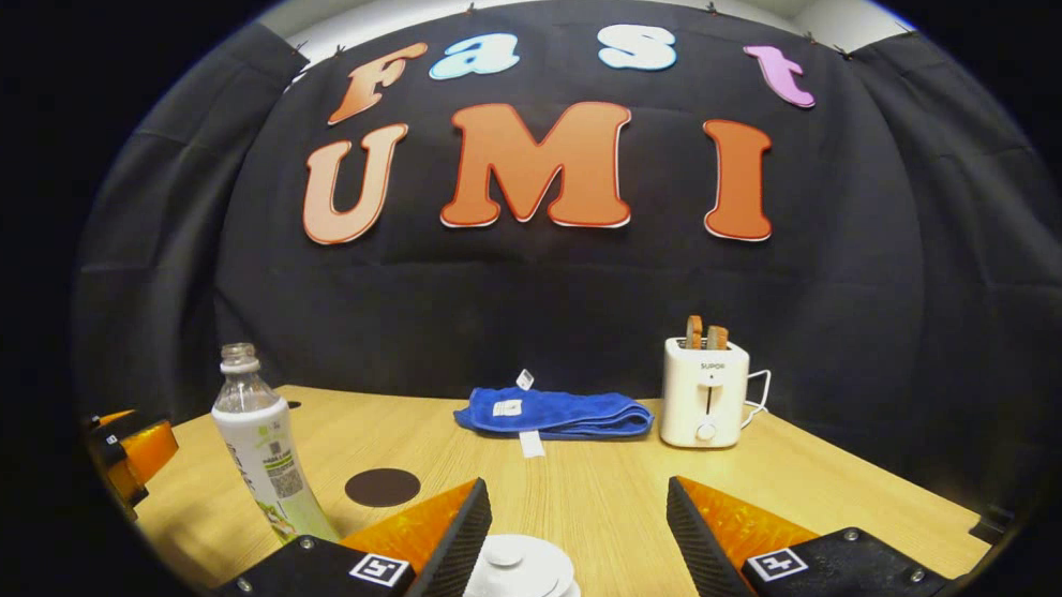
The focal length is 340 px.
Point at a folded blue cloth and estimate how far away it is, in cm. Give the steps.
Position in the image: (554, 413)
Edge pixels: (465, 408), (653, 420)
Span in the image = sqrt((653 - 465)^2 + (420 - 408)^2) = 188 px
Actual span: about 33.1 cm
Distance = focal length * actual span / span in the image = 340 * 33.1 / 188 = 59.9 cm
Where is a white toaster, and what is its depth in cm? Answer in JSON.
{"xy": [707, 389], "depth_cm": 48.1}
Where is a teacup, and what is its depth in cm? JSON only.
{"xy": [520, 580], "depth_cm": 16.0}
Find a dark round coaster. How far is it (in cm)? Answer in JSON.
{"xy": [384, 487], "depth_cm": 32.6}
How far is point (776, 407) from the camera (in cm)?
75.5
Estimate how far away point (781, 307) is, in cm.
73.2
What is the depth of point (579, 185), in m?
0.657
